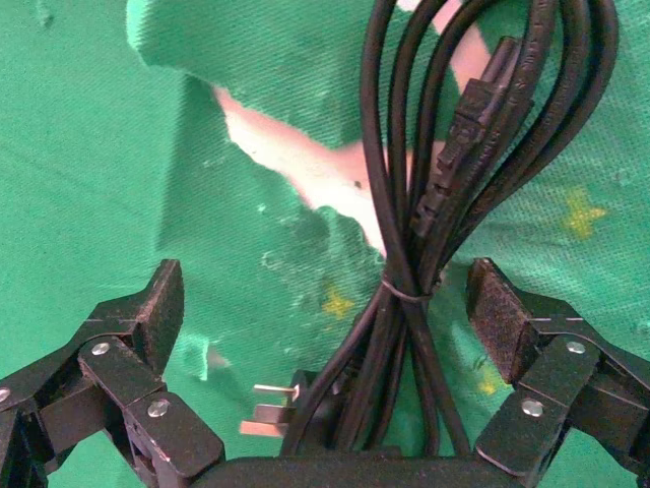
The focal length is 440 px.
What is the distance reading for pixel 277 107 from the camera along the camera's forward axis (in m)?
0.158

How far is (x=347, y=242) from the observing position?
0.171 m

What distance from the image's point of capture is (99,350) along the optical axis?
10.0 cm

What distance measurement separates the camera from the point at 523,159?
0.132 m

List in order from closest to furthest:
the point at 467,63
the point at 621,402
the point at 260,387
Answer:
the point at 621,402 → the point at 467,63 → the point at 260,387

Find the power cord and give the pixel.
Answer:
[420,219]

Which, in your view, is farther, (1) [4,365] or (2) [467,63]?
(1) [4,365]

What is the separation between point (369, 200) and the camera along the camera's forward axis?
0.539 ft

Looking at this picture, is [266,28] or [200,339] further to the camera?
[200,339]

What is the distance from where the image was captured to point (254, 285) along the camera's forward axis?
19.0cm

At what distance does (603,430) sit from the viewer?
0.342 ft

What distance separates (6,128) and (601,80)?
0.774ft

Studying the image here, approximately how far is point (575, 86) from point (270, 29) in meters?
0.095

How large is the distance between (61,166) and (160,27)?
3.51 inches

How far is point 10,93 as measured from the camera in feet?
0.623

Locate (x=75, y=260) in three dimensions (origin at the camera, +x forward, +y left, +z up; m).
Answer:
(0.213, 0.125, -0.008)

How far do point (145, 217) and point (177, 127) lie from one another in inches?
1.76

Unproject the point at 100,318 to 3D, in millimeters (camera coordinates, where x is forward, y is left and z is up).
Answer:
(116, 61, -20)
